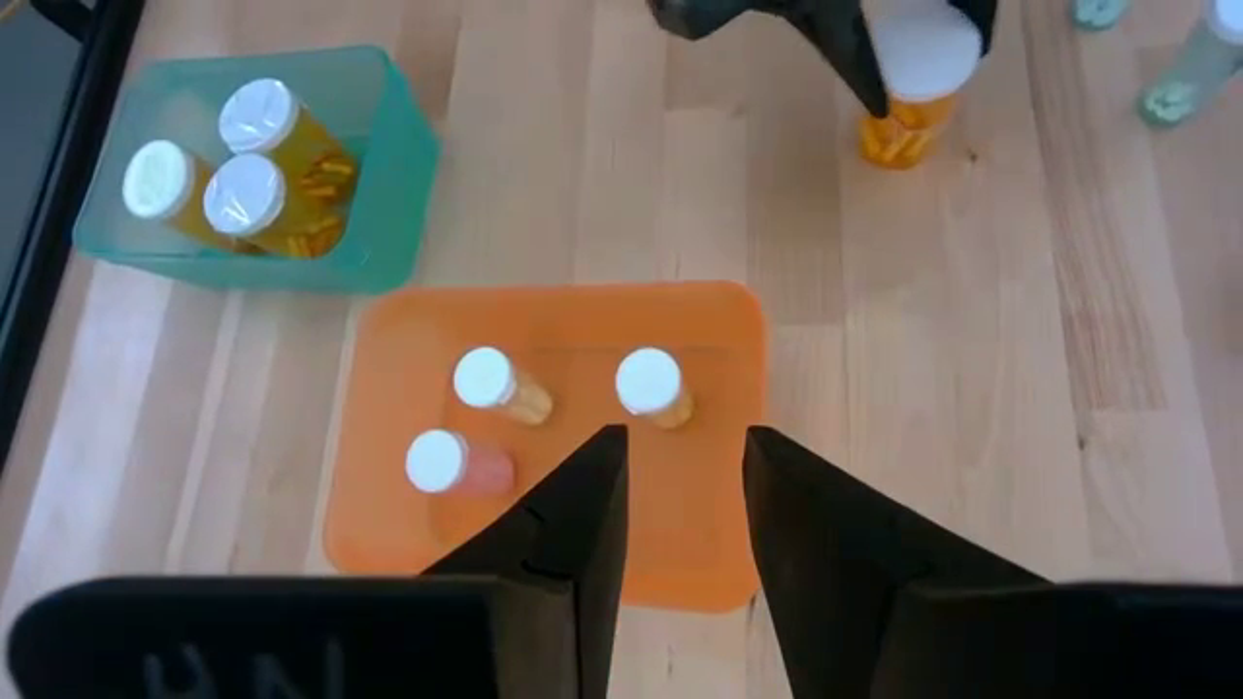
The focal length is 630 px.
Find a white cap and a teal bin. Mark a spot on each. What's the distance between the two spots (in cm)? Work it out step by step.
White cap: pixel (243, 195), depth ~ 33.3 cm
Teal bin: pixel (346, 80), depth ~ 36.5 cm
Difference in the image plane ~ 8.5 cm
Depth difference = 36.5 - 33.3 = 3.2 cm
Straight-line distance = sqrt(difference in the image plane**2 + depth difference**2) = sqrt(8.5**2 + 3.2**2) = 9.1 cm
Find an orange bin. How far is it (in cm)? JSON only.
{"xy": [568, 329], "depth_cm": 31.6}
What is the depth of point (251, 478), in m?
0.36
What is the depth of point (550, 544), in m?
0.07
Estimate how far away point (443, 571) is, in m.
0.06
